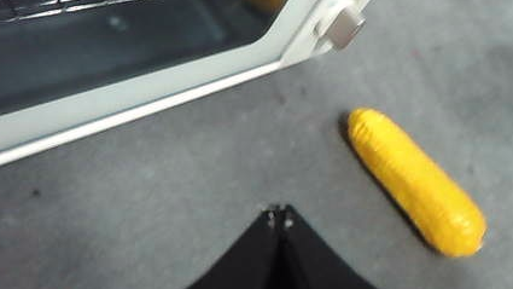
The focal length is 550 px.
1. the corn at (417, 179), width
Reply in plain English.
For the corn at (417, 179), the width is 43 mm.
